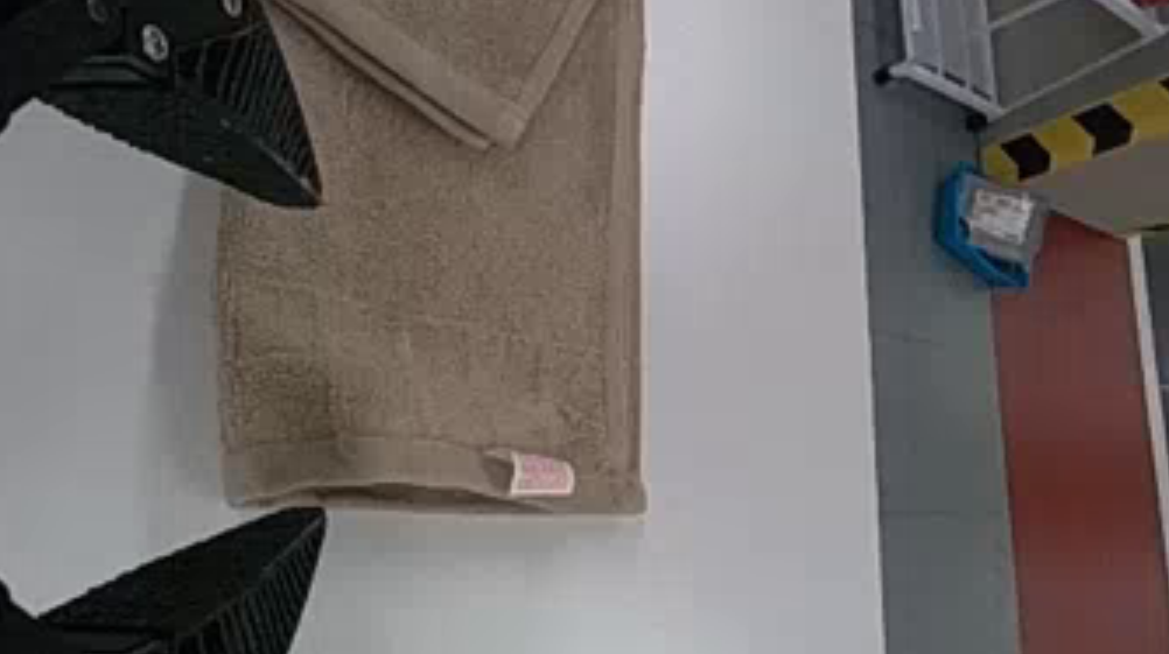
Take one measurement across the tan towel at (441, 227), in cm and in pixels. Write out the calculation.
Physical size ≈ 16.9 cm
Endpoints: (222, 227), (638, 227)
Size in the image = 638 − 222 = 416 px
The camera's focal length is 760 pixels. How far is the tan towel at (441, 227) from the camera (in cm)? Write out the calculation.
Depth = focal length × physical size ÷ size in the image = 760 × 16.9 ÷ 416 = 30.9 cm
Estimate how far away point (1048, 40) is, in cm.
192.9
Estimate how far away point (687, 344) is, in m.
0.357
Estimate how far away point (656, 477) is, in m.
0.335
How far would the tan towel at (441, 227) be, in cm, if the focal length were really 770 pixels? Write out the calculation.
Depth = focal length × physical size ÷ size in the image = 770 × 16.9 ÷ 416 = 31.3 cm
